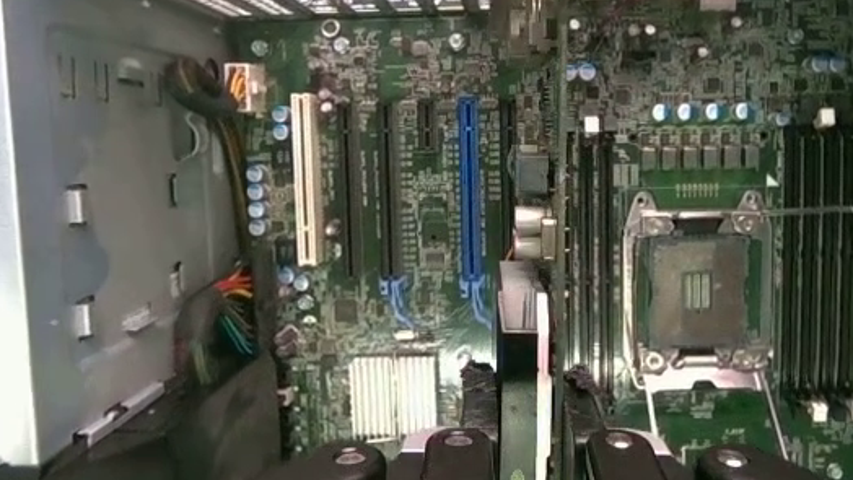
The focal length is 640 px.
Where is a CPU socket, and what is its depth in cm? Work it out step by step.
Location: (704, 292)
Opposite edges: (696, 210), (696, 376)
Size in the image = 376 - 210 = 166 px
Actual size ~ 8.5 cm
Distance = focal length * actual size / size in the image = 640 * 8.5 / 166 = 32.8 cm
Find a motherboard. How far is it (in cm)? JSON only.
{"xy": [419, 202], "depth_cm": 32.9}
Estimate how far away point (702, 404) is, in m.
0.333
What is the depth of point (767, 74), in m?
0.322
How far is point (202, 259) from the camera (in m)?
0.299
